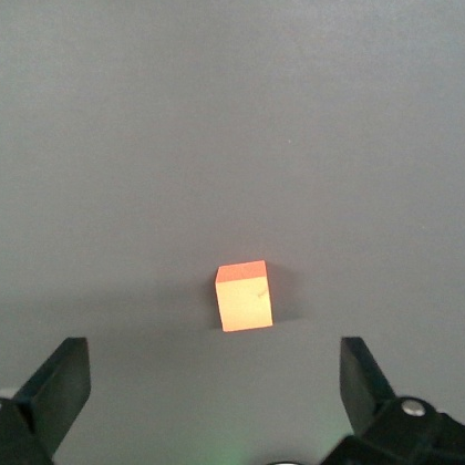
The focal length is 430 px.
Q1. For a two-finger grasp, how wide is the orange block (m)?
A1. 0.059 m

